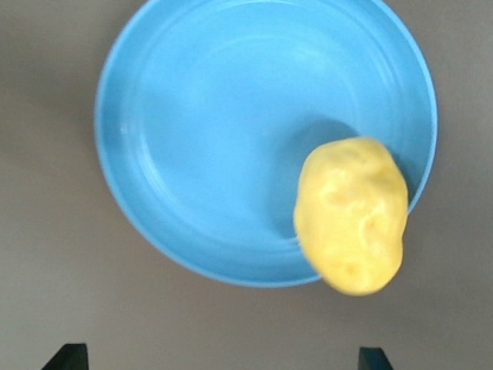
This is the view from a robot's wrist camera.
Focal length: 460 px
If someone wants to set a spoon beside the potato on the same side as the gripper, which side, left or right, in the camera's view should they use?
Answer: left
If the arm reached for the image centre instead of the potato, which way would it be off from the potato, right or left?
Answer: left
